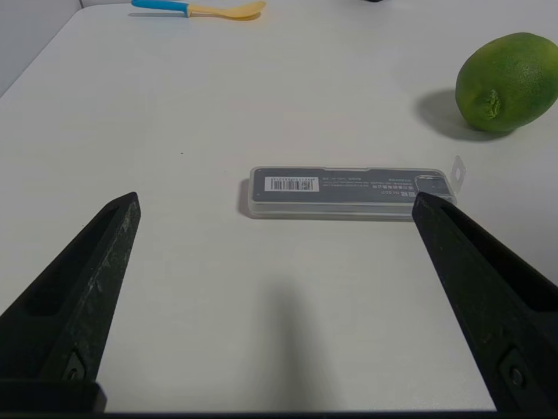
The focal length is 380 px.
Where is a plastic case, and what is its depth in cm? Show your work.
Pixel: (293, 192)
Edges: (248, 191), (453, 195)
Apparent size = √((453 - 248)² + (195 - 191)²) = 205 px
Actual size ≈ 12.3 cm
Distance from the camera = focal length · actual size / apparent size = 380 · 12.3 / 205 = 22.8 cm
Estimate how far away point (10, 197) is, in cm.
26.4
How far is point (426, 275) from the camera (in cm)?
20.3
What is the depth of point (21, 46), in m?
0.397
